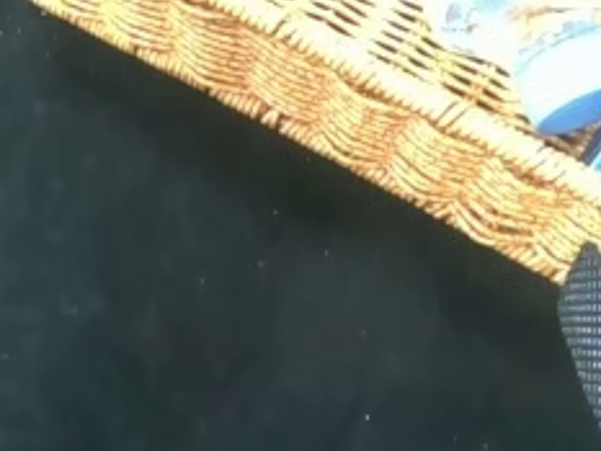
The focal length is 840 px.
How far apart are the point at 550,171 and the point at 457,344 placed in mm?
75

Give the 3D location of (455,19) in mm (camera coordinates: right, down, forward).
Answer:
(50, -67, 293)

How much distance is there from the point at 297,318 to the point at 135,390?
6.1 cm

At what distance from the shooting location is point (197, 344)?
28.4 cm

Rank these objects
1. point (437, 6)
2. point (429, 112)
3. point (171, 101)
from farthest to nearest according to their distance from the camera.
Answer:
point (171, 101), point (437, 6), point (429, 112)

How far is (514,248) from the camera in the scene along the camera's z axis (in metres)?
0.29

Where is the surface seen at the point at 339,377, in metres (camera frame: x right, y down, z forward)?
(0.013, 0.051, 0.282)

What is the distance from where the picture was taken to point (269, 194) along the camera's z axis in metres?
0.31

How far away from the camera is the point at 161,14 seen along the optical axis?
0.948 ft

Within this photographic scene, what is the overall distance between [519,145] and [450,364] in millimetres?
83

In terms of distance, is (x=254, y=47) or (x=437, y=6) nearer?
(x=254, y=47)

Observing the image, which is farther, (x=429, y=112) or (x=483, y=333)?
(x=483, y=333)

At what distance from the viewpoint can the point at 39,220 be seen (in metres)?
0.30

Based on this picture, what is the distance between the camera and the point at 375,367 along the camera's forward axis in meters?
0.28

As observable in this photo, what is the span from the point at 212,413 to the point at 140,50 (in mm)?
139

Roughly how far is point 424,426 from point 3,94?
19.8cm

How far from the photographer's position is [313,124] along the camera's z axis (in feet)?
0.97

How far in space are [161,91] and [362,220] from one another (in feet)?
0.30

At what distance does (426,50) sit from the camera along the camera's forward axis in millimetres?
320

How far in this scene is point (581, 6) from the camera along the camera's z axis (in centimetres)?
28.5

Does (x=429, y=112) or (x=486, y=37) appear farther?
(x=486, y=37)

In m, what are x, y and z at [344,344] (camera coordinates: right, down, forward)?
(0.014, 0.041, 0.287)

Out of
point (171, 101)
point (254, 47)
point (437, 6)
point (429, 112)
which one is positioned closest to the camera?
point (429, 112)
